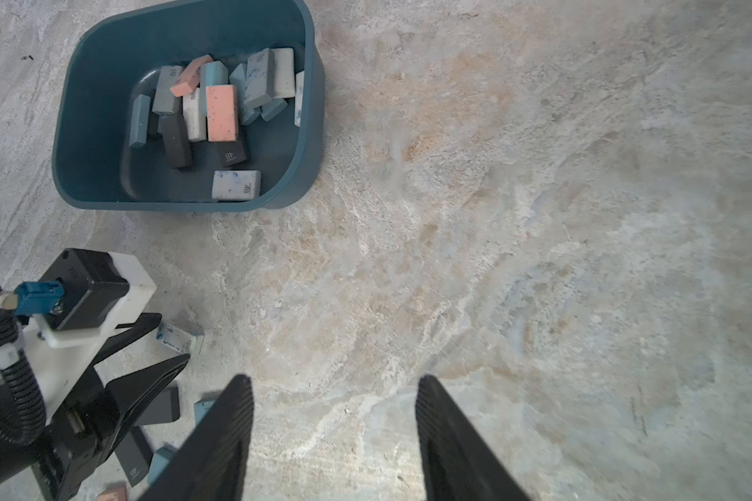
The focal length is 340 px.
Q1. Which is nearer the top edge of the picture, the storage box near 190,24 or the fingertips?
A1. the storage box near 190,24

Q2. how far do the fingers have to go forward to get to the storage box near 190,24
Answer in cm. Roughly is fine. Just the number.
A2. 27

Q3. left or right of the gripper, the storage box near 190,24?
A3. left

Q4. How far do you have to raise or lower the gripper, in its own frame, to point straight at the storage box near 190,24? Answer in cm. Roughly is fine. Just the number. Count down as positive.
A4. -9

